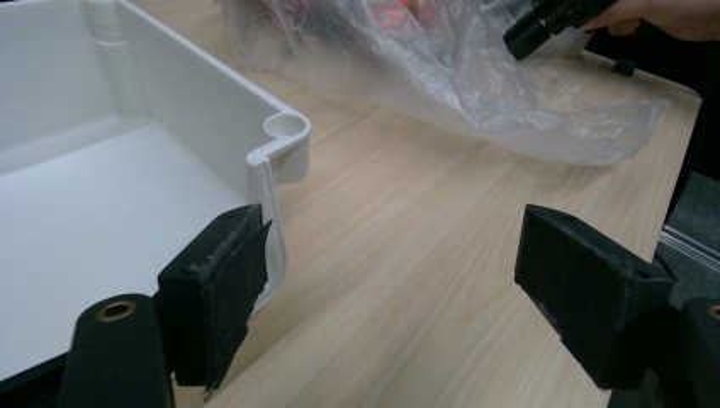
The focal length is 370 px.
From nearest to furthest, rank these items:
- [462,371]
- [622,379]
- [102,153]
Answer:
1. [622,379]
2. [462,371]
3. [102,153]

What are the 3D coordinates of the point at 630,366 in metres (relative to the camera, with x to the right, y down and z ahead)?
(0.052, 0.031, 0.070)

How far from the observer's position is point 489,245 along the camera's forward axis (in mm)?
225

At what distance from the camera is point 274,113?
0.16 meters

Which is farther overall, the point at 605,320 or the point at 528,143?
the point at 528,143

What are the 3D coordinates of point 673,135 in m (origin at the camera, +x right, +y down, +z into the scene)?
(0.289, -0.064, 0.338)

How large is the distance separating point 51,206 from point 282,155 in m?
0.16

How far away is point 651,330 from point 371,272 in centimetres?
14.5

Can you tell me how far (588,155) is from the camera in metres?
0.28

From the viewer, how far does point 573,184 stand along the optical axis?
0.896ft

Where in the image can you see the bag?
[476, 77]

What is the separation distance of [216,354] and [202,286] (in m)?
0.01

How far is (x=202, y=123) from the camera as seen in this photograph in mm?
215

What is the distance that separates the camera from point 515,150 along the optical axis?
286 mm

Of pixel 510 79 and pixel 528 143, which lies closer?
pixel 528 143

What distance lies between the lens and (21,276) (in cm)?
17.9

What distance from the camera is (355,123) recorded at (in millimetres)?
297

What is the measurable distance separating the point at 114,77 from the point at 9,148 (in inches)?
2.98
